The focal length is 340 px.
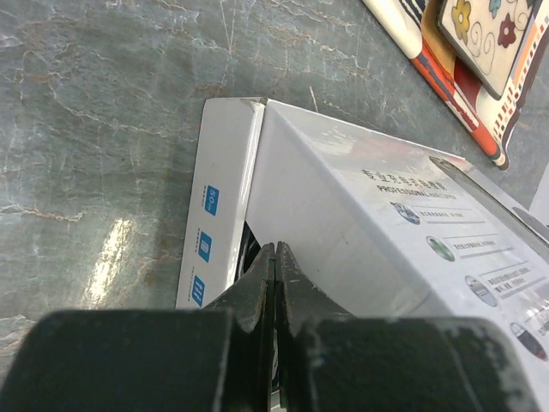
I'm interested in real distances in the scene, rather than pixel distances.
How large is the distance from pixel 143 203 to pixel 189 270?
0.171ft

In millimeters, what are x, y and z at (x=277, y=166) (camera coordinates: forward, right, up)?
(161, -1, 19)

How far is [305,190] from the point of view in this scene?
0.147m

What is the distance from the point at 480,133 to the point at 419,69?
18.2 centimetres

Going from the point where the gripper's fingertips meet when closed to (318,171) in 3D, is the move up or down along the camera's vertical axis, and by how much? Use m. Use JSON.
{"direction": "up", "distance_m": 0.034}

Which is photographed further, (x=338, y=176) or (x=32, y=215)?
(x=32, y=215)

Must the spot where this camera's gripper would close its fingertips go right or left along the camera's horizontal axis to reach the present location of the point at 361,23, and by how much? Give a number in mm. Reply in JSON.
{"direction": "right", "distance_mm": 71}

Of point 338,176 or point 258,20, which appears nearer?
point 338,176

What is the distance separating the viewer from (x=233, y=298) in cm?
8.6

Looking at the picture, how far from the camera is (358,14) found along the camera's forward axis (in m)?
0.276

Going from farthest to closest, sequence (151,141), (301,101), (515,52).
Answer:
(515,52), (301,101), (151,141)

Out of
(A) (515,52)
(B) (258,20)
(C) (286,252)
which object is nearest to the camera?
(C) (286,252)

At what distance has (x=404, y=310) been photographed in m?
0.110

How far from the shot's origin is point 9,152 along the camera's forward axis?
15.8 centimetres

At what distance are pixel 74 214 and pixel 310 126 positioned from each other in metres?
0.136

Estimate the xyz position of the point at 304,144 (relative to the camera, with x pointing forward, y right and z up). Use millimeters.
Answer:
(151, 12, 28)

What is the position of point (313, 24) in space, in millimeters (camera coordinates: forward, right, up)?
(250, 26, 137)

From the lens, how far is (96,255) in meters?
0.196

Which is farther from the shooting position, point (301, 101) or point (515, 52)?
point (515, 52)

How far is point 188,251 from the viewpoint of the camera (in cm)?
22.3

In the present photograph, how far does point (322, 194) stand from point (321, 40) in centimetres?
17.2

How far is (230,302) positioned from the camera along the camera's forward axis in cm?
8.4

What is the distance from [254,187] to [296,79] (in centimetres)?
12.1

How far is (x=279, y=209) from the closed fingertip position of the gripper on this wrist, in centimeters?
2.1

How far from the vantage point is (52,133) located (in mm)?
167

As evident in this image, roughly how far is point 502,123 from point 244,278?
586mm

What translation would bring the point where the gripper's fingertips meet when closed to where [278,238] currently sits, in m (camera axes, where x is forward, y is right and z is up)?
(0.010, 0.001, 0.004)
